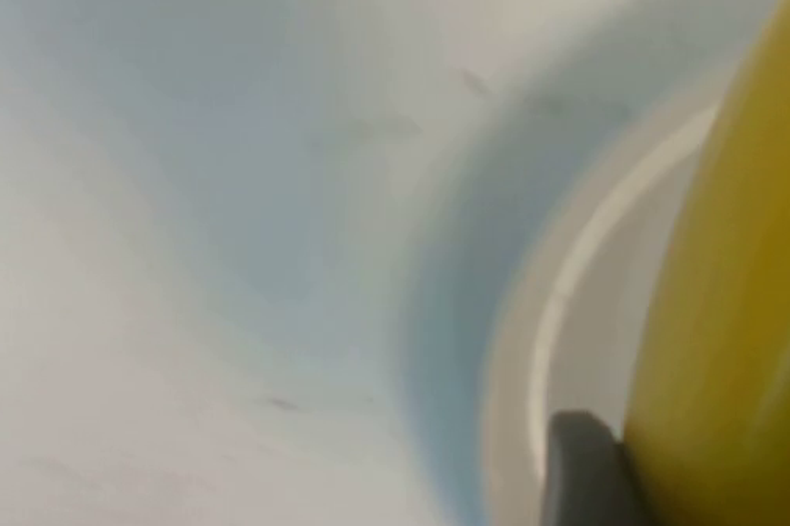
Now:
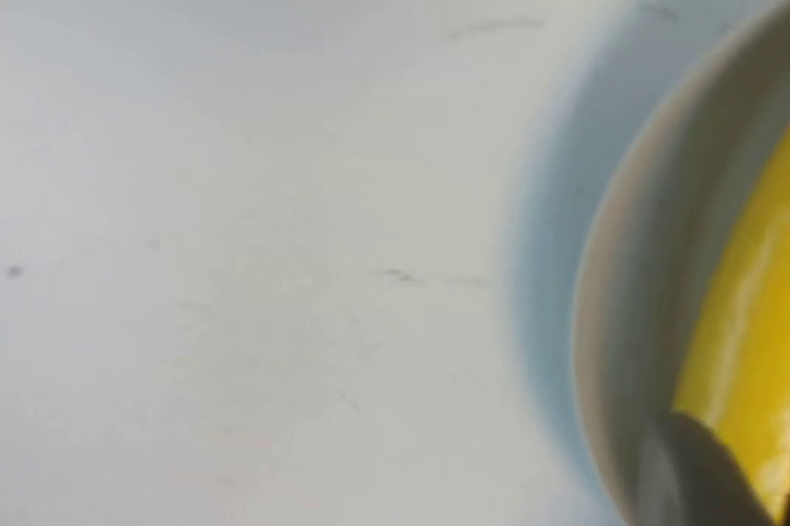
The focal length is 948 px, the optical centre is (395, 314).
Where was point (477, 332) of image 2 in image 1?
[402, 460]
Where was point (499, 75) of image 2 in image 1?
[391, 186]
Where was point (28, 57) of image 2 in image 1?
out of view
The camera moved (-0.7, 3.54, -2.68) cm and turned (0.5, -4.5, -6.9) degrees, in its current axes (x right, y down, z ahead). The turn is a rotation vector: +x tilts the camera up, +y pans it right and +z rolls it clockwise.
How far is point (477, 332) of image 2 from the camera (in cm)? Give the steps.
Match in image 1: (402, 460)
Lens distortion: small
With the camera's turn undone = (402, 460) rotated by (-0.5, 4.5, 6.9) degrees = (458, 473)
Parallax in y = 473 - 332 = 141 px
Pixels from centre = 473 - 314 = 159 px
Depth = (focal length * move down - pixels from centre * move ahead) / parallax = (948 * 3.54 - 159 * (-2.68)) / 141 = (3355.92 - (-426.12)) / 141 = 3782.04 / 141 = 26.8 cm
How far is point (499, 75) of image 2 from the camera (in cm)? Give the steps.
Match in image 1: (391, 186)
Lens distortion: small
With the camera's turn undone = (391, 186) rotated by (-0.5, 4.5, 6.9) degrees = (480, 199)
Parallax in y = 199 - 75 = 124 px
Pixels from centre = 199 - 314 = -115 px
Depth = (focal length * move down - pixels from centre * move ahead) / parallax = (948 * 3.54 - (-115) * (-2.68)) / 124 = (3355.92 - 308.2) / 124 = 3047.72 / 124 = 24.6 cm
